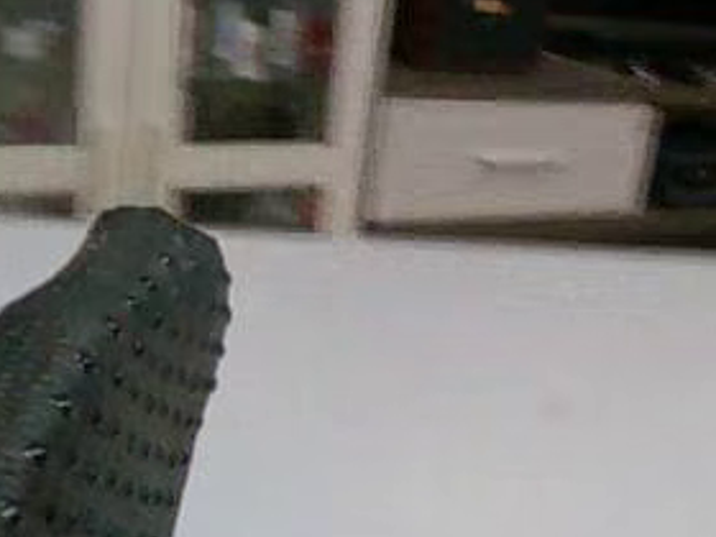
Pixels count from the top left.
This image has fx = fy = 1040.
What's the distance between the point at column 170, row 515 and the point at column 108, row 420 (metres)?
0.017 metres
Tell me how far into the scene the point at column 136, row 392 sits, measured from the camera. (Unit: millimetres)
83 millimetres
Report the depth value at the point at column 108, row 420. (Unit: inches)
3.0 inches
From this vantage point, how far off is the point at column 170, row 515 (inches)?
3.6 inches
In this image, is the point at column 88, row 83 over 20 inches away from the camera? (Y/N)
Y
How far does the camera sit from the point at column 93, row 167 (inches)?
51.0 inches
